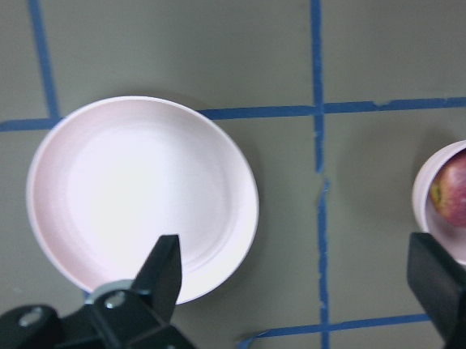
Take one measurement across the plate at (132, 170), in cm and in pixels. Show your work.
Actual size: about 19.9 cm
Edges: (27, 182), (258, 212)
Size in pixels = sqrt((258 - 27)^2 + (212 - 182)^2) = 233 px
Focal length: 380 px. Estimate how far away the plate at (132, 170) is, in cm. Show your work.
Depth = focal length * actual size / size in pixels = 380 * 19.9 / 233 = 32.5 cm
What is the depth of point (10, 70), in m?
0.327
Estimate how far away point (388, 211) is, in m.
0.387
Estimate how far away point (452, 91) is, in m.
0.365
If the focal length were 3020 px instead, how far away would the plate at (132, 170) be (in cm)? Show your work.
Depth = focal length * actual size / size in pixels = 3020 * 19.9 / 233 = 257.9 cm
